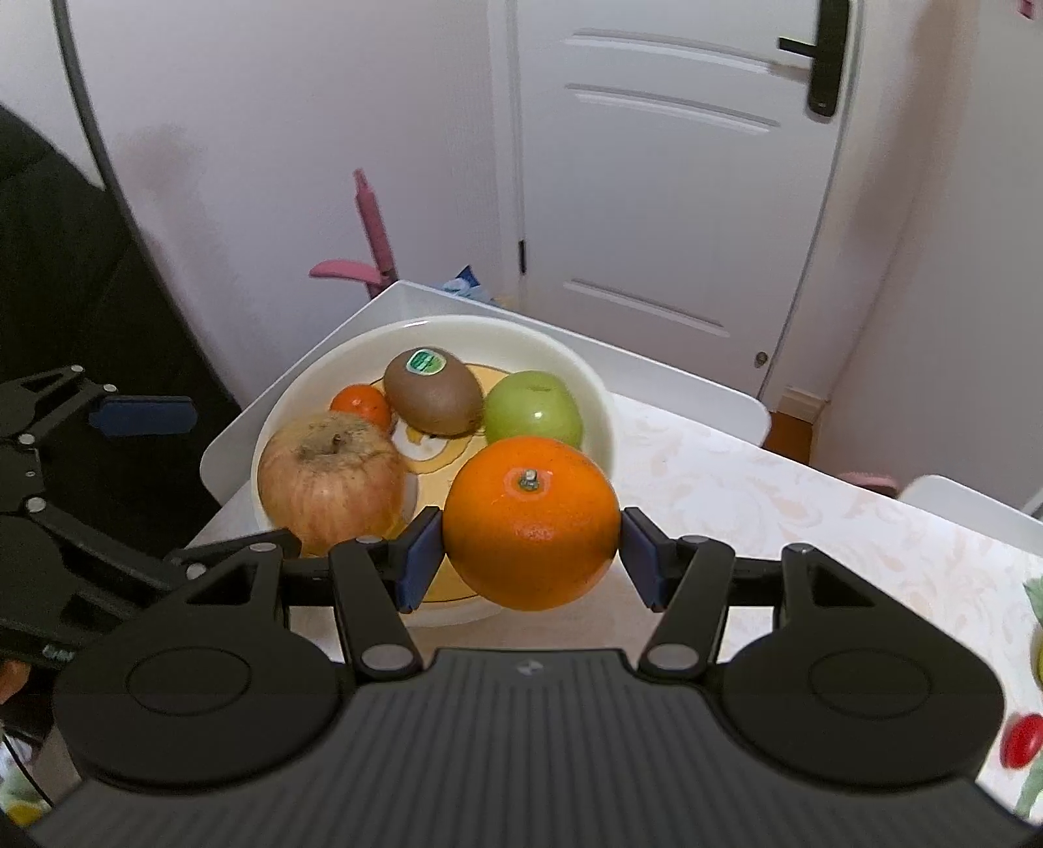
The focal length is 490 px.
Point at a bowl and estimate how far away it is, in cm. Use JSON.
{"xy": [497, 348], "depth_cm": 31.2}
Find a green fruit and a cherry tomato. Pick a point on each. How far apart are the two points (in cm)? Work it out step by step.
Green fruit: at (527, 402), depth ~ 23.7 cm
Cherry tomato: at (360, 398), depth ~ 26.0 cm
Offset across the image ~ 9.3 cm
Depth offset = 26.0 - 23.7 = 2.3 cm
Total distance = sqrt(offset across the image**2 + depth offset**2) = sqrt(9.3**2 + 2.3**2) = 9.6 cm
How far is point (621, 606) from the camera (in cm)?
21.6
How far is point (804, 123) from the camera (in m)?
0.751
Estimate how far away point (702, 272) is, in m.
1.129
